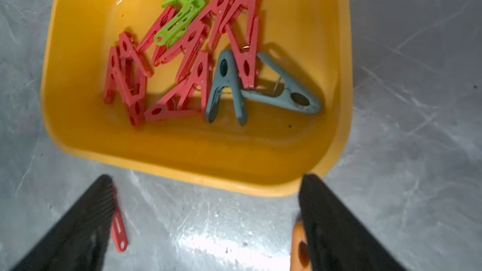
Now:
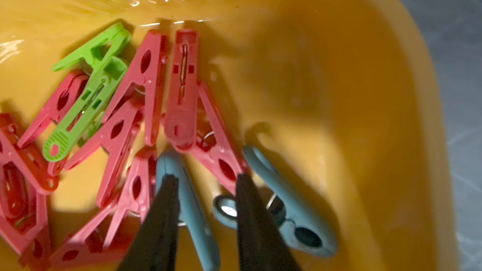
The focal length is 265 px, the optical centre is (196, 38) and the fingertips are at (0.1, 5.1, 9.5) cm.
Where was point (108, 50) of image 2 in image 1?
out of view
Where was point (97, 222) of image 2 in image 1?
[174, 91]
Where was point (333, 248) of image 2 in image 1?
[317, 105]
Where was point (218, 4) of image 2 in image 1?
out of view
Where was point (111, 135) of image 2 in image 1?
[188, 39]
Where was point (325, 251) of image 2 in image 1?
[312, 107]
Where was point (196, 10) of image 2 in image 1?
out of view
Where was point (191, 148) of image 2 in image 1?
[235, 50]
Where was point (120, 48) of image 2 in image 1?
out of view
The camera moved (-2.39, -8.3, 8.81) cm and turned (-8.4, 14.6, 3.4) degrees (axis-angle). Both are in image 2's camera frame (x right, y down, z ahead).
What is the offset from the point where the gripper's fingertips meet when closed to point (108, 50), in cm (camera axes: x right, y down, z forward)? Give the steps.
Same point in image 1: out of view, so can't triangulate
Depth by eye ≈ 14.7 cm
Right of the camera = (x − centre x) × depth ÷ focal length = (108 − 196) × 14.7 ÷ 265 = -4.9 cm
Down from the camera = (y − centre y) × depth ÷ focal length = (50 − 38) × 14.7 ÷ 265 = 0.7 cm
Offset = (right, down, depth) − fingertips = (-4.9, 0.7, 14.7) − (0.1, 5.1, 9.5) = (-5.0, -4.4, 5.2) cm
Between the fingers? no
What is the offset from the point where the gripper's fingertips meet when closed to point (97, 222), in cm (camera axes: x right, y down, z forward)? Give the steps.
Same point in image 1: (174, 91)
Lens distortion: small
Corrected for the turn = (174, 91) rotated by (8.4, -14.6, -3.4) degrees = (106, 56)
Shift in y = 56 − 222 = -166 px
Pixels from centre = 56 − 38 = 18 px
Depth = (focal length × move down − pixels from centre × move ahead) ÷ shift = (265 × (-8.3) − 18 × 8.81) ÷ (-166) = (-2199.5 − 158.58) ÷ (-166) = -2358.08 ÷ (-166) = 14.2 cm
Right of the camera ≈ -5.4 cm
Down from the camera ≈ 9.2 cm
Offset = (right, down, depth) − fingertips = (-5.4, 9.2, 14.2) − (0.1, 5.1, 9.5) = (-5.5, 4.1, 4.7) cm
Between the fingers? no
